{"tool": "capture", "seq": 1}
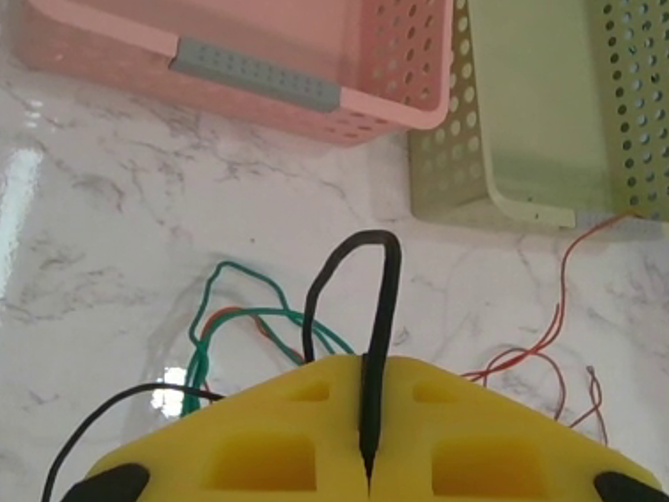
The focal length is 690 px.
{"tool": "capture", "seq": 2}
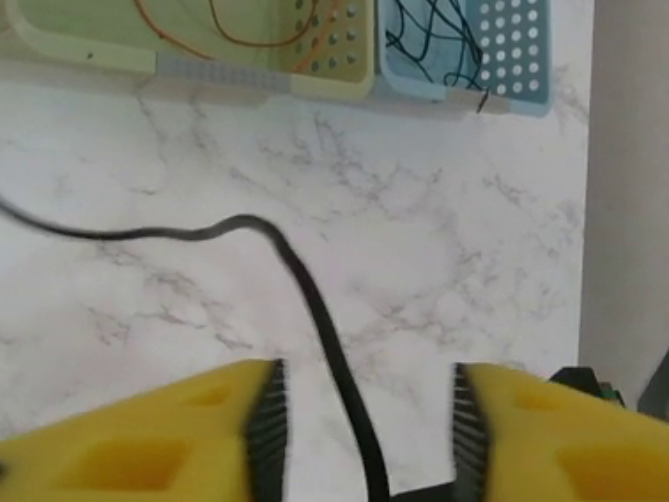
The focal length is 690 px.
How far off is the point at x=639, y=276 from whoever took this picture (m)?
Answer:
0.788
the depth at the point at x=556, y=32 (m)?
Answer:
0.721
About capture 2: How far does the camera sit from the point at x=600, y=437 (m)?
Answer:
0.072
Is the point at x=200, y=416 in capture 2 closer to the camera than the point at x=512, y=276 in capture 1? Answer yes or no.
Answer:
yes
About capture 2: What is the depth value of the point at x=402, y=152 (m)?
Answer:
0.553
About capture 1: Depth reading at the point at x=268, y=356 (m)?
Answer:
0.372
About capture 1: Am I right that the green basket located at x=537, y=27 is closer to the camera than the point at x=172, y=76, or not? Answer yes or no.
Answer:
no
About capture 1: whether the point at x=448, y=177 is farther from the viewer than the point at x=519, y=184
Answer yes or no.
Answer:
no
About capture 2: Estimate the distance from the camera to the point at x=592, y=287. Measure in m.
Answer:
0.827
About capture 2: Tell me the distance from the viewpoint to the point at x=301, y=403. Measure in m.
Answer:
0.489
